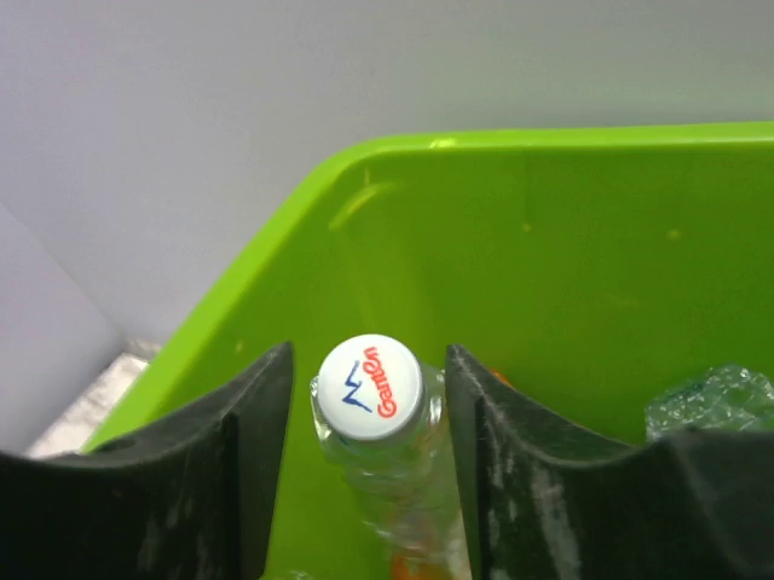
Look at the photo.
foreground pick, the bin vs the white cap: The white cap
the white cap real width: 0.032 meters
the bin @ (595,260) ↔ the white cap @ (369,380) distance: 0.174 meters
